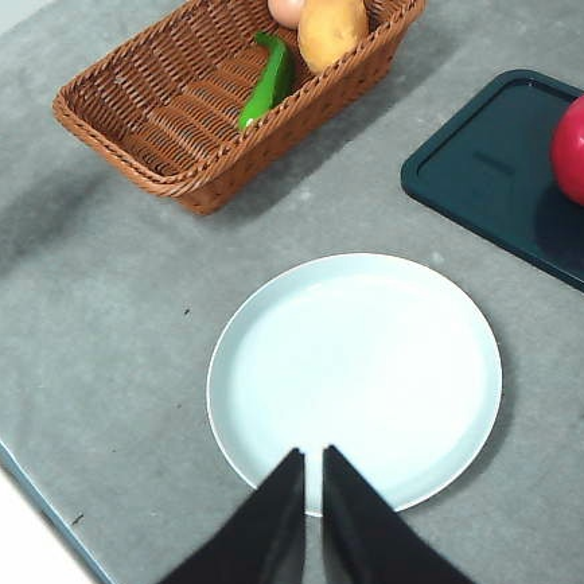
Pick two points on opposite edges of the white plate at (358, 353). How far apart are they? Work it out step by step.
Physical span ≈ 18.4 cm
Opposite edges: (208, 392), (501, 374)
Span in pixels = √((501 − 208)² + (392 − 374)²) = 294 px
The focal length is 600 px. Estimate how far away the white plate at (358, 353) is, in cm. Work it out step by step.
Depth = focal length × physical span / span in pixels = 600 × 18.4 / 294 = 37.6 cm
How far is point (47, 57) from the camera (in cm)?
67.5
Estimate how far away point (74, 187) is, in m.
0.549
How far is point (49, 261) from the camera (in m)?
0.505
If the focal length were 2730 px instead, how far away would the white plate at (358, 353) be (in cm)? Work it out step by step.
Depth = focal length × physical span / span in pixels = 2730 × 18.4 / 294 = 170.9 cm
